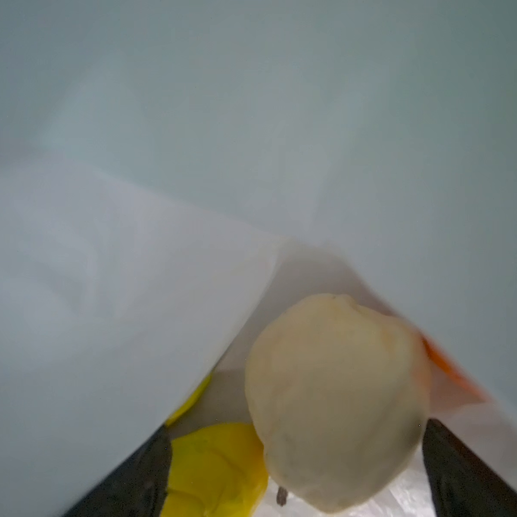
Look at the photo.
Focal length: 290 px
the yellow fruit at column 217, row 466 depth estimate	12.6 cm.
the cream fruit at column 334, row 403 depth estimate	9.8 cm.
wrist frame vert delta from the tool axis to the cream fruit at column 334, row 403	Up: 0.5 cm.
the cream fruit at column 334, row 403 sideways distance from gripper	Right: 1.5 cm.
Cam view up-or-down from the gripper axis for the yellow fruit at column 217, row 466	Down.
the yellow fruit at column 217, row 466 horizontal side vs hand	Left.
